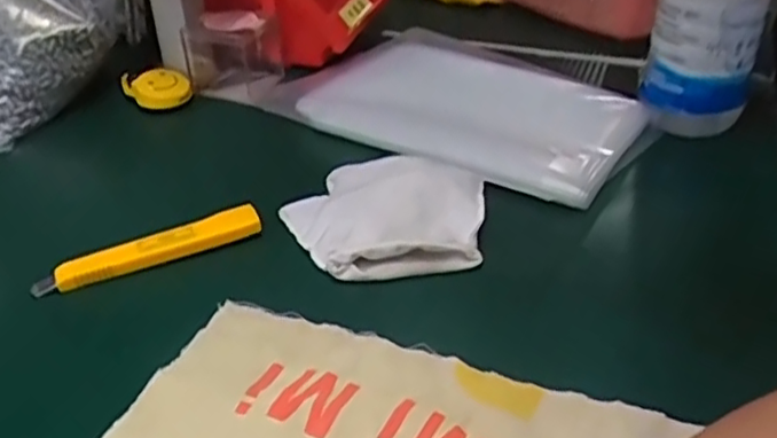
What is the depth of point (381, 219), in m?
0.42
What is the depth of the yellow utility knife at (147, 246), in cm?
41.7
